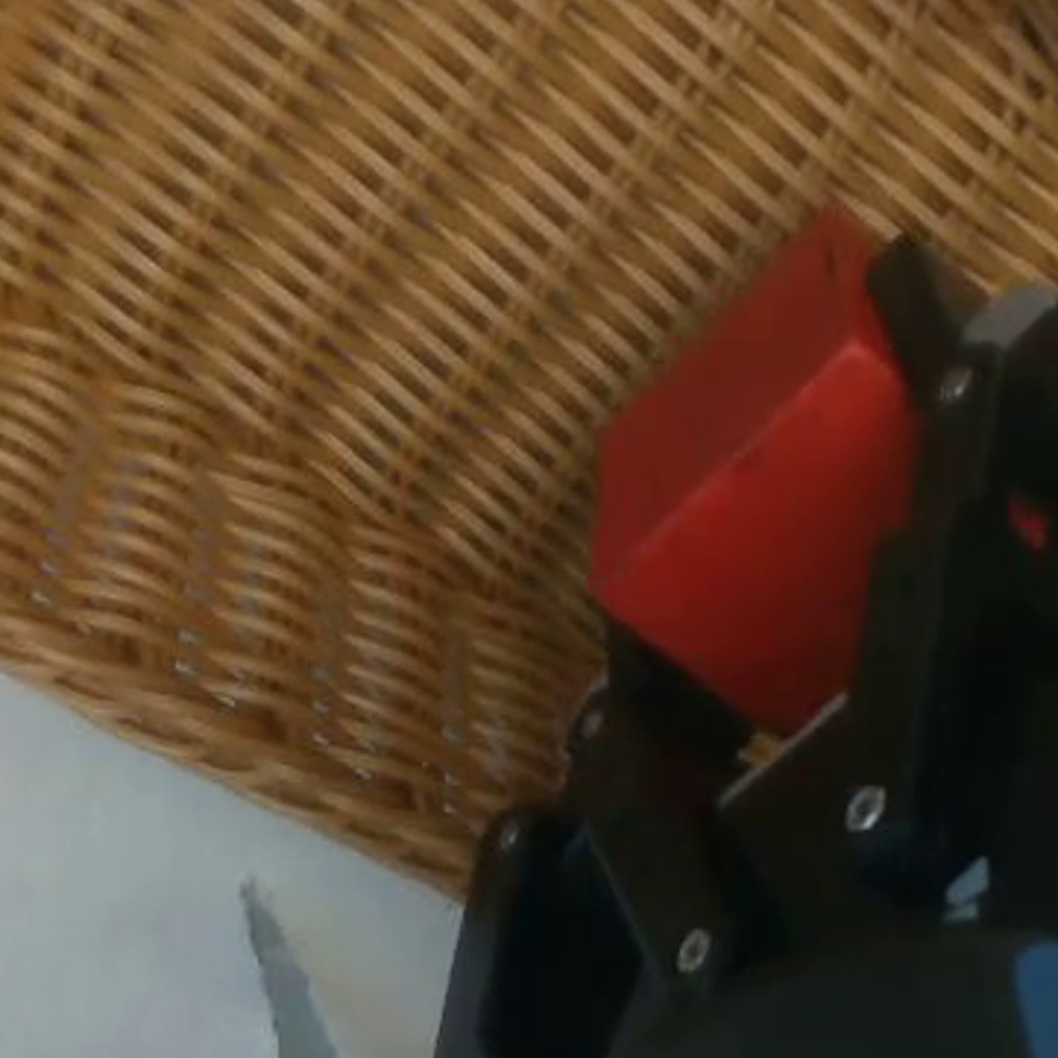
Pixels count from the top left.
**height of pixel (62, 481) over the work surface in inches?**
1.4 inches

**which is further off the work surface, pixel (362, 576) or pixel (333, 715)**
Pixel (333, 715)

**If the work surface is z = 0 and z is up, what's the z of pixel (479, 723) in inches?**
1.5 inches

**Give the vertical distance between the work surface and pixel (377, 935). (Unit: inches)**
0.0 inches

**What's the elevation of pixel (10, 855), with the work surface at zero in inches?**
0.0 inches

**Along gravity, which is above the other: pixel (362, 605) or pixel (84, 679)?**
Pixel (84, 679)

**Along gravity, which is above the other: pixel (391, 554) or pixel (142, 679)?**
Pixel (142, 679)

